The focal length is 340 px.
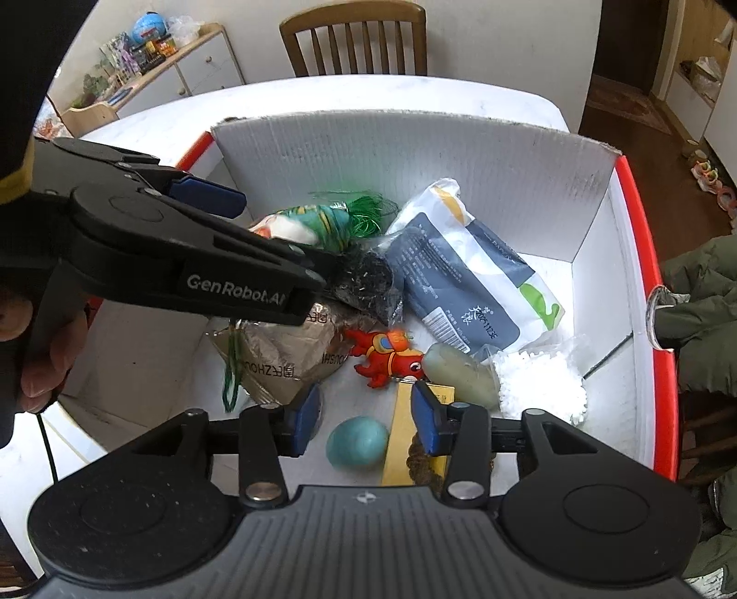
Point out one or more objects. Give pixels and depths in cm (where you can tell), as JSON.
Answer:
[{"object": "green tassel", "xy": [300, 226], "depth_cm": 18.5}, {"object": "teal egg", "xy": [357, 442], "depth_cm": 17.1}, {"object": "yellow carton", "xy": [406, 428]}, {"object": "red toy", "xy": [387, 360], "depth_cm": 20.4}, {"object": "brown paper bag", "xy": [281, 349], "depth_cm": 19.8}, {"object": "green jacket", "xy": [700, 295]}]

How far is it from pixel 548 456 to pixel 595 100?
8.403 feet

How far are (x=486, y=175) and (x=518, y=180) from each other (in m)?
0.021

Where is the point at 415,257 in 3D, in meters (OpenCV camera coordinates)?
(0.030, -0.030, 0.205)

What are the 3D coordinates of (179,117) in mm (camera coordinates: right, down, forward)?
(-343, -350, 496)

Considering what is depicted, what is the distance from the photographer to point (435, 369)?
186mm

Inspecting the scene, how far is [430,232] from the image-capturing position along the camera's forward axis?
7.40 inches

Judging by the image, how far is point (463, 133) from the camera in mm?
177

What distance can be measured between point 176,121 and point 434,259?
1.875ft

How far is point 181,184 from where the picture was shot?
163mm

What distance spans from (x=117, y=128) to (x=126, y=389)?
2.534ft

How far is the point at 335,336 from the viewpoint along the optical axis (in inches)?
8.34

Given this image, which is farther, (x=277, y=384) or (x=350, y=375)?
(x=350, y=375)

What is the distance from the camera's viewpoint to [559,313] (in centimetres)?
17.2

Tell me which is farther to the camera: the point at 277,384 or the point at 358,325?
the point at 358,325

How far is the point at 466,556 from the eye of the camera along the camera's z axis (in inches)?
1.57

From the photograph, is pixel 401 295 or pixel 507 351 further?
pixel 401 295

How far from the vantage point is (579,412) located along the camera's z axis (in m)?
0.156
